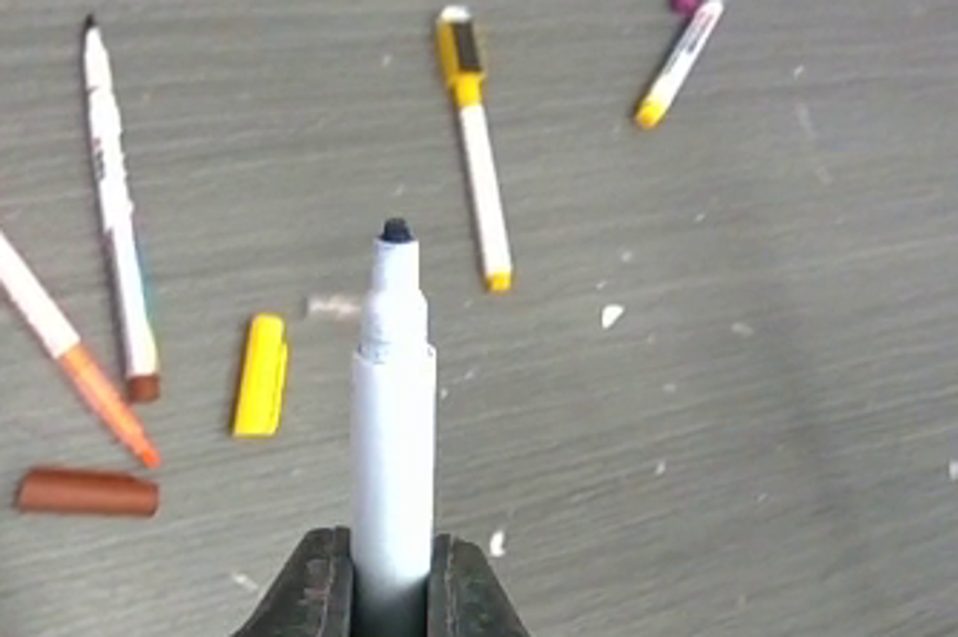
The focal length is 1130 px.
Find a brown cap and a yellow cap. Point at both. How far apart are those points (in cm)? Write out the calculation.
Brown cap: pixel (55, 486), depth ≈ 33.8 cm
Yellow cap: pixel (265, 354), depth ≈ 37.4 cm
Offset in the image plane ≈ 7.3 cm
Depth offset = 37.4 − 33.8 = 3.6 cm
Straight-line distance = √(offset in the image plane² + depth offset²) = √(7.3² + 3.6²) = 8.1 cm
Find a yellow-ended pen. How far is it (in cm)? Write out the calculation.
Pixel: (463, 70)
Edge pixels: (450, 6), (507, 291)
Span in the image = √((507 − 450)² + (291 − 6)²) = 291 px
Actual span ≈ 11.4 cm
Depth = focal length × actual span / span in the image = 1130 × 11.4 / 291 = 44.3 cm
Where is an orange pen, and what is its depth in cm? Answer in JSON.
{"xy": [35, 305], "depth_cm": 35.0}
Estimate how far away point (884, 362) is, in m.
0.496
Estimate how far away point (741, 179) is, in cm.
48.6
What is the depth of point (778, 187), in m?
0.493
